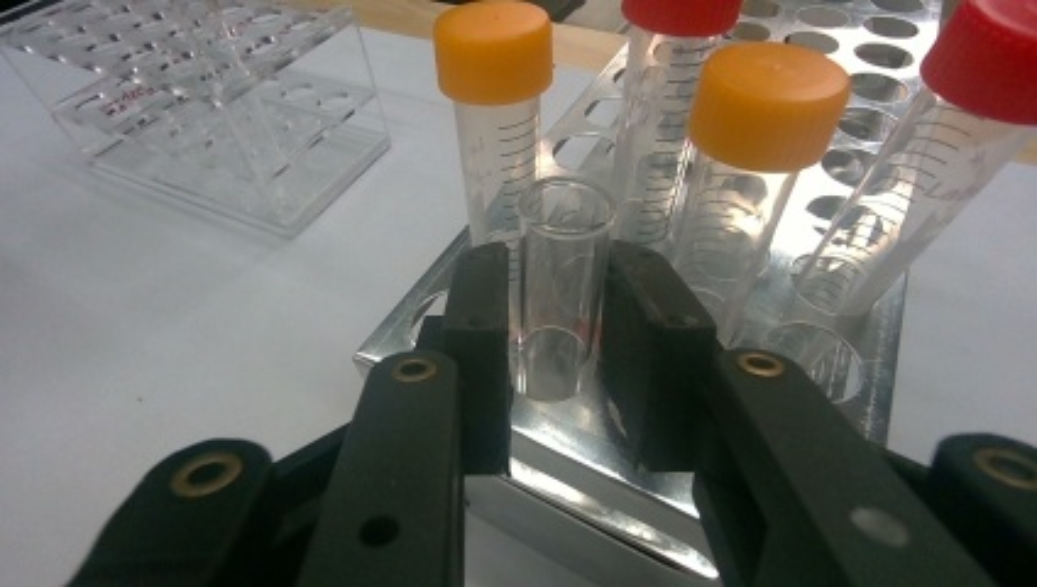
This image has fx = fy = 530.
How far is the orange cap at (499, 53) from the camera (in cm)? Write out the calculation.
Physical span ≈ 2.0 cm
Edges: (436, 53), (551, 53)
Span in the image = 551 - 436 = 115 px
Depth = focal length · physical span / span in the image = 530 · 2.0 / 115 = 9.2 cm
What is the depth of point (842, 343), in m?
0.109
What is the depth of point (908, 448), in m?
0.170
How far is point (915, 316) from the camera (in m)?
0.204
